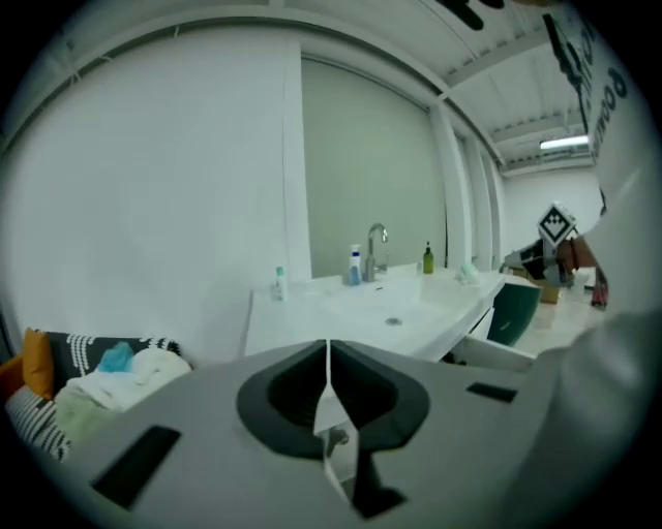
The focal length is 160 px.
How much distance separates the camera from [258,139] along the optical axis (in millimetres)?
516

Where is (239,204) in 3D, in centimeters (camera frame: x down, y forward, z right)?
(-23.2, 52.2, -34.3)

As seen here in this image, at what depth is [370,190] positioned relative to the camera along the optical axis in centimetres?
97.2

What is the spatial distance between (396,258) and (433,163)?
1.21 meters

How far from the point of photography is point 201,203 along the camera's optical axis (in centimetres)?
46.2

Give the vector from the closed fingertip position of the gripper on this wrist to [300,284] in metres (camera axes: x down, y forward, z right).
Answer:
(0.027, 0.519, -0.129)

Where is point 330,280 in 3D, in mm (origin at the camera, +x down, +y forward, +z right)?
(67, 676, 1)

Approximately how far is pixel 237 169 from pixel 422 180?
1475 millimetres

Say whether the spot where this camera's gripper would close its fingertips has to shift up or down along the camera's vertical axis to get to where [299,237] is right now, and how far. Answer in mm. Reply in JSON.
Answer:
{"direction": "up", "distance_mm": 169}

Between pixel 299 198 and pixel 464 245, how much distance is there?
1.69 meters

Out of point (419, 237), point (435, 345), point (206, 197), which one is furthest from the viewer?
point (419, 237)

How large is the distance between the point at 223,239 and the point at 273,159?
379mm

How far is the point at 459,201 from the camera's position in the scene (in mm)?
1305

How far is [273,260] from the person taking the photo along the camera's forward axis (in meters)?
0.60

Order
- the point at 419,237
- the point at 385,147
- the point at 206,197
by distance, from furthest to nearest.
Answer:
the point at 419,237 > the point at 385,147 > the point at 206,197

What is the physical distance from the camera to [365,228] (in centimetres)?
97.9

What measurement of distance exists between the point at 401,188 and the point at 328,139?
0.67m

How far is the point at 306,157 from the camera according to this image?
2.557 ft

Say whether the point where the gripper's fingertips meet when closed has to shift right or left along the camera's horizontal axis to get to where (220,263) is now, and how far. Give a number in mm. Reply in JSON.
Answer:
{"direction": "left", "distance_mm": 413}

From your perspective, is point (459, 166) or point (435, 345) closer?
point (435, 345)

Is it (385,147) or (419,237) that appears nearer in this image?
(385,147)

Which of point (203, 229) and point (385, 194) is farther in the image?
point (385, 194)

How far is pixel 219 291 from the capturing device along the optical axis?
0.52 m

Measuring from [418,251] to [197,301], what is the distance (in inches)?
59.42

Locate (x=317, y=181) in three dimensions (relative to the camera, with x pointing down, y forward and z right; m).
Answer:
(-0.474, 0.818, -0.074)

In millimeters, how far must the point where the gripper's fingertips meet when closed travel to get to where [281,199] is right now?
608

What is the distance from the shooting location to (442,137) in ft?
4.15
